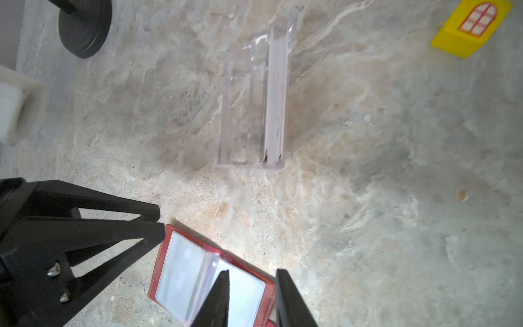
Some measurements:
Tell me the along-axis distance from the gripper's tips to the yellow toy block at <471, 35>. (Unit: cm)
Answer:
10.3
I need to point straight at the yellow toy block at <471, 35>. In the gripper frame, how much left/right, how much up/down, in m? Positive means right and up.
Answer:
[0.164, 0.113]
